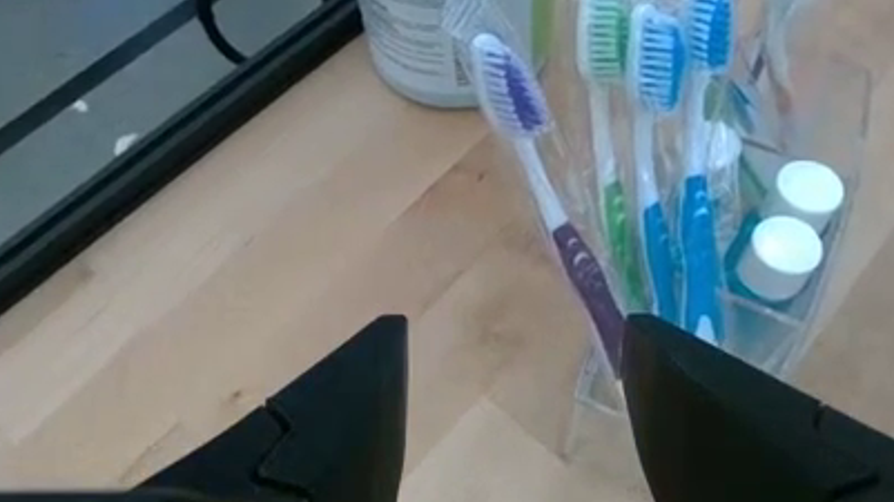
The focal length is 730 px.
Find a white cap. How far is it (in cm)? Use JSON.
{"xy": [783, 257], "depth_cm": 23.4}
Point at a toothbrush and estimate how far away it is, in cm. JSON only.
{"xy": [511, 94], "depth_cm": 20.0}
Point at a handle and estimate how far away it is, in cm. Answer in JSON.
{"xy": [576, 253], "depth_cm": 23.0}
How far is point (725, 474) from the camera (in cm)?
7.5
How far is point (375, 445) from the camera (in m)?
0.082
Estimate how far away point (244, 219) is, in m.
0.378
